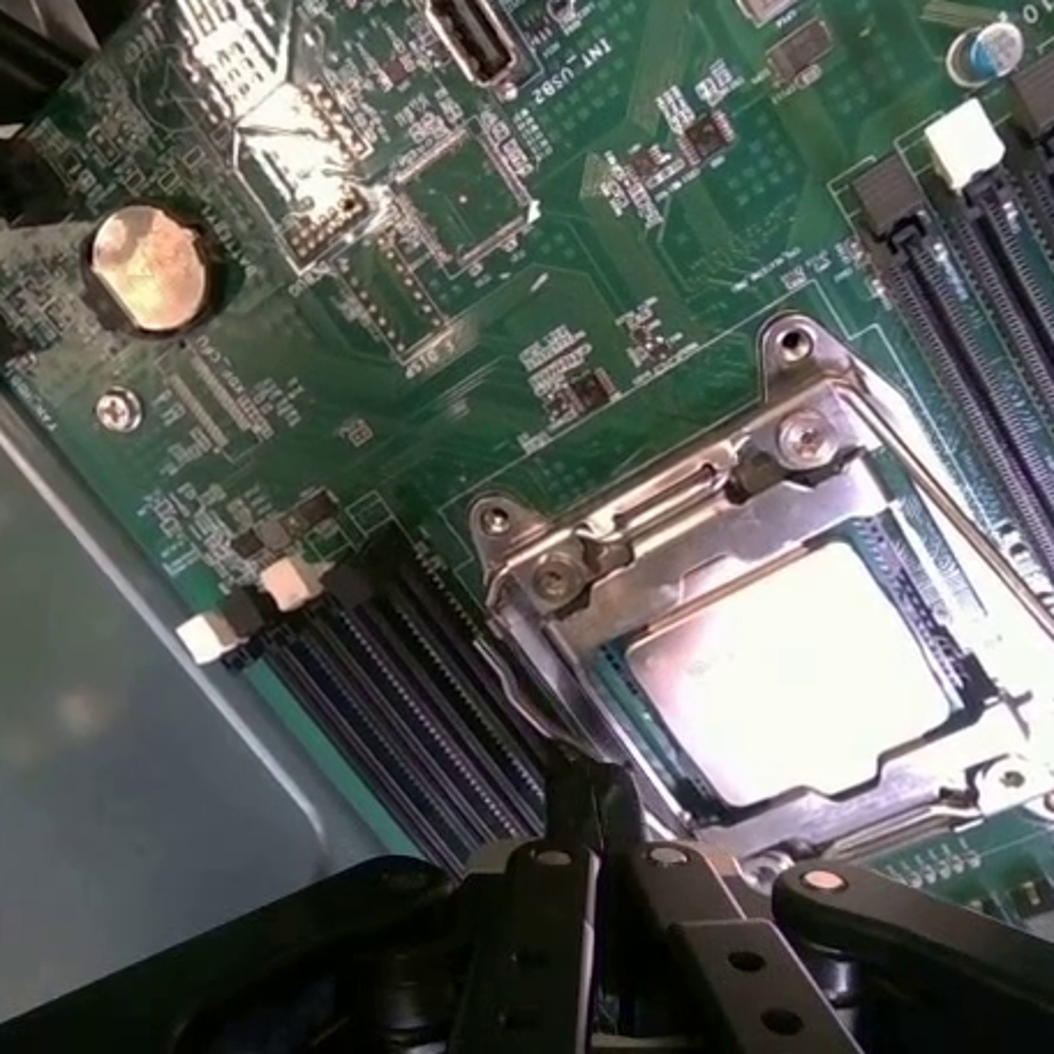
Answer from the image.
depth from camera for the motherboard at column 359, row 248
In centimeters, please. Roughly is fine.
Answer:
15 centimeters
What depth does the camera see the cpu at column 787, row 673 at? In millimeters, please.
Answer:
151 millimeters
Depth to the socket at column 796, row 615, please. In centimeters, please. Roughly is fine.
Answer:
15 centimeters
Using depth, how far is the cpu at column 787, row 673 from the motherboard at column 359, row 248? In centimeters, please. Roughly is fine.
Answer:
10 centimeters
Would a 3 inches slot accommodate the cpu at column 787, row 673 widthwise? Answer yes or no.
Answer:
yes
